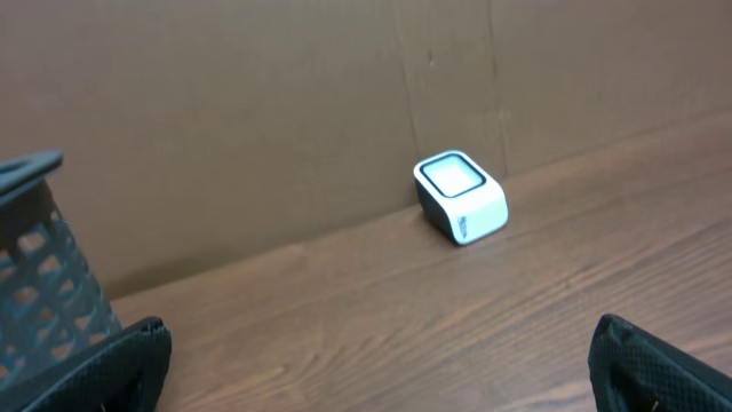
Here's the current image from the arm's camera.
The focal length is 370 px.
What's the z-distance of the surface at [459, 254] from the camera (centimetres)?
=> Depth: 49.8 centimeters.
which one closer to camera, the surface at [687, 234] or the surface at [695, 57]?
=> The surface at [687, 234] sits closer.
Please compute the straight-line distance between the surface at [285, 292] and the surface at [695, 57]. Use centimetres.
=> About 76.0 centimeters apart.
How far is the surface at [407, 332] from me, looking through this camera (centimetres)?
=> 40.4 centimeters from the camera.
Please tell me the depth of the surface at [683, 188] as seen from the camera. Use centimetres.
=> It's about 49.8 centimeters away.
